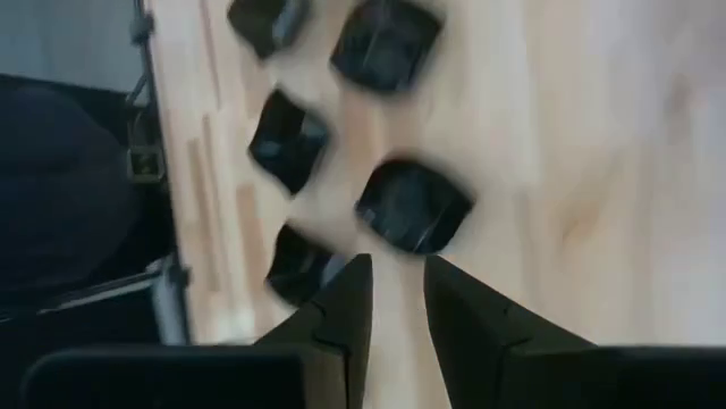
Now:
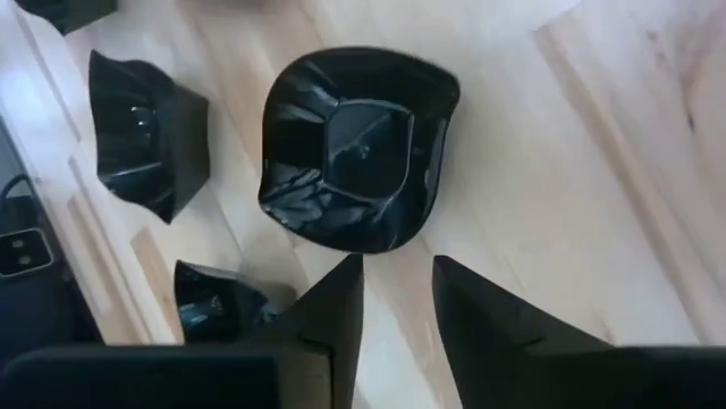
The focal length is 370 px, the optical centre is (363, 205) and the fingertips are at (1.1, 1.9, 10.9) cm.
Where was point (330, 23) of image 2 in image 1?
[423, 131]
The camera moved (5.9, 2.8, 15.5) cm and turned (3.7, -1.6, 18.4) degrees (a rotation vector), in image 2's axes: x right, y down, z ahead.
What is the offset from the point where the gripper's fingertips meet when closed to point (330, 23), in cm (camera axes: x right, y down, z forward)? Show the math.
In image 1: (423, 131)
Lens distortion: small
Corrected for the turn = (423, 131) rotated by (-3.7, 1.6, -18.4) degrees = (410, 138)
Shift in y = 138 - 23 = 115 px
Pixels from centre = 138 - 205 = -67 px
Depth = (focal length * move down - pixels from centre * move ahead) / shift = (370 * 2.8 - (-67) * 15.5) / 115 = (1036 - (-1038.5)) / 115 = 2074.5 / 115 = 18.0 cm
Right of the camera = (x - centre x) * depth / focal length = (330 - 363) * 18.0 / 370 = -1.6 cm
Down from the camera = (y - centre y) * depth / focal length = (23 - 205) * 18.0 / 370 = -8.9 cm
Offset = (right, down, depth) - fingertips = (-1.6, -8.9, 18.0) - (1.1, 1.9, 10.9) = (-2.7, -10.8, 7.1) cm
Is that point where the fingertips would close? no
